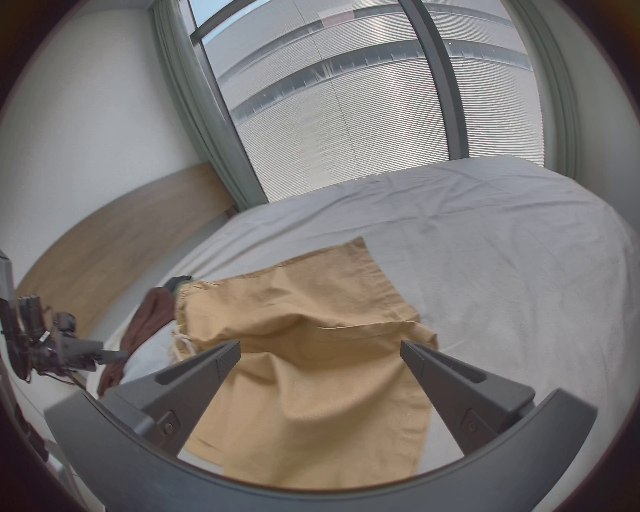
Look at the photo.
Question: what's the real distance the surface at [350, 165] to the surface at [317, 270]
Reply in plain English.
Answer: The estimated distance from the surface at [317, 270] to the surface at [350, 165] is 88.9 centimeters.

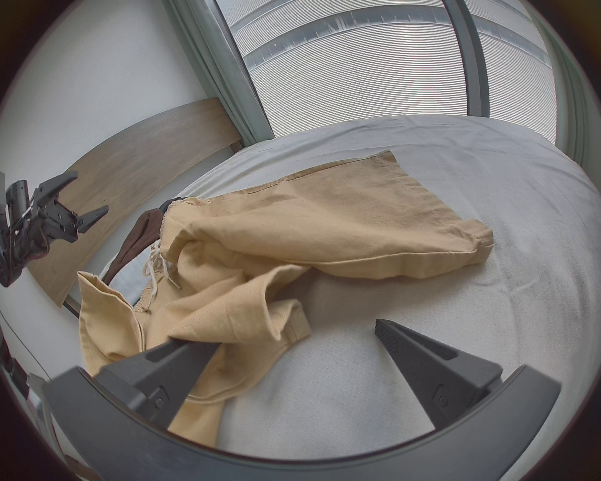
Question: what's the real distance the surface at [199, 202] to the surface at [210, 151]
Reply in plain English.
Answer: The estimated distance from the surface at [210, 151] to the surface at [199, 202] is 81.1 centimeters.

